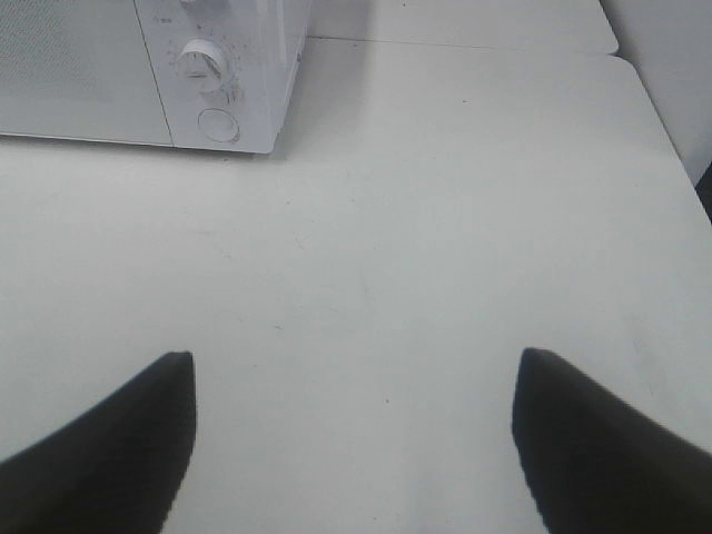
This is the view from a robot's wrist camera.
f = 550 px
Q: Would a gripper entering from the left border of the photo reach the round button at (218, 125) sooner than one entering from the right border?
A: Yes.
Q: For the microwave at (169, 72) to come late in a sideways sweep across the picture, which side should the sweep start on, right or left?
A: Right.
